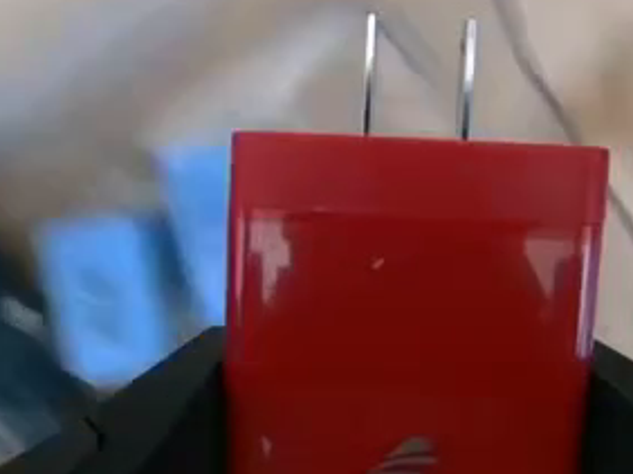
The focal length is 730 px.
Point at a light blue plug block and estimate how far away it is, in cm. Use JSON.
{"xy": [99, 259], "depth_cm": 20.6}
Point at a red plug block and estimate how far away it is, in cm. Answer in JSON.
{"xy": [414, 248], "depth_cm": 8.5}
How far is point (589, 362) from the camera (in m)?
0.086
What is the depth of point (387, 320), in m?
0.086
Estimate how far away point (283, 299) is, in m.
0.087
